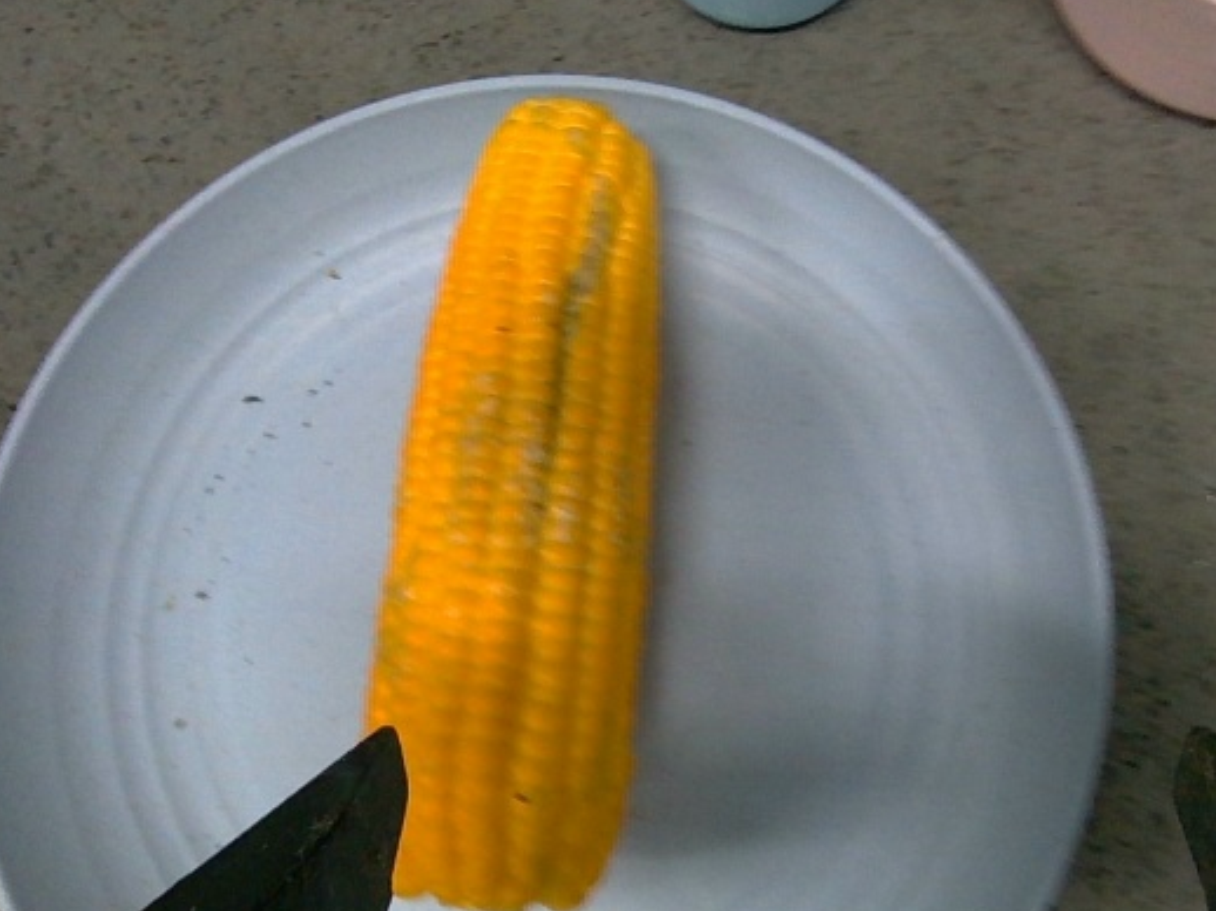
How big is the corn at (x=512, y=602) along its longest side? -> 0.151 meters.
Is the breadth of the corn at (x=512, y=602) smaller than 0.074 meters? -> Yep.
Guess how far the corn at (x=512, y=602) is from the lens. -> 0.154 meters.
